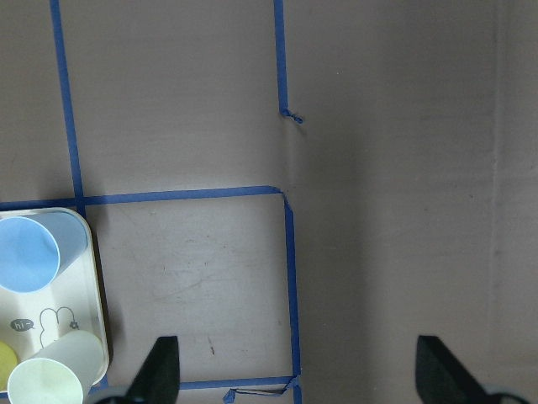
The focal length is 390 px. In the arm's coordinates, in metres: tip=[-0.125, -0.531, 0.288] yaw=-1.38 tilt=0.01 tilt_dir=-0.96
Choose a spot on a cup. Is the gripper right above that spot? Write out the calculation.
Cup: pixel (39, 243)
Going straight down, the gripper lands at: (280, 225)
Gap right in the image ≈ -0.276 m
Gap up in the image ≈ -0.012 m
Image right, in the arm's axes = (cos(yaw), sin(yaw)) = (cos(-1.38), sin(-1.38)) = (0.190, -0.982)
Image up, in the arm's axes = (-sin(yaw), cos(yaw)) = (0.982, 0.190)
Move = gap right × image right + gap up × image up = -0.276 × (0.190, -0.982) + (-0.012) × (0.982, 0.190) = (-0.064, 0.269) m
Goal = tip + move = (-0.125, -0.531) + (-0.064, 0.269) = (-0.189, -0.262) m
Distance to move = √((-0.064)² + 0.269²) = 0.277 m
Lined up (within 0.02 m)? 0.277 ≥ 0.02, so no
